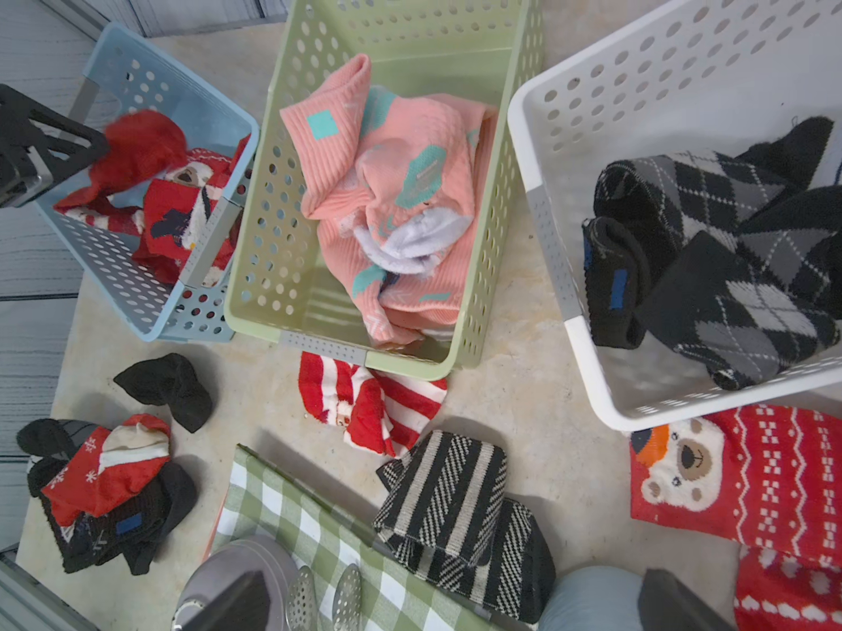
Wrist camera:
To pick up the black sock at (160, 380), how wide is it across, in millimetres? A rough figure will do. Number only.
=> 97
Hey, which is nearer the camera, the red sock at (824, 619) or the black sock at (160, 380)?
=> red sock
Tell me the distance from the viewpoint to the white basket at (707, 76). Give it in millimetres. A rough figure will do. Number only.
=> 267
